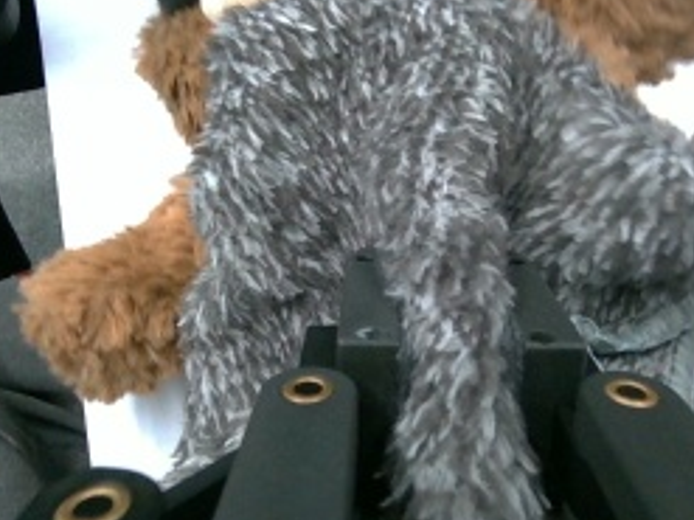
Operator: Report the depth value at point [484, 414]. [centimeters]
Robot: around 7.0 cm
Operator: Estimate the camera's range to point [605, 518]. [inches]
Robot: around 2.4 in
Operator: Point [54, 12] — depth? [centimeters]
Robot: around 41.7 cm
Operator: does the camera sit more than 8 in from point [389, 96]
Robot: no
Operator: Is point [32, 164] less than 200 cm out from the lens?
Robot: yes
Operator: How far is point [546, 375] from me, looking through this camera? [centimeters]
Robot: around 7.4 cm
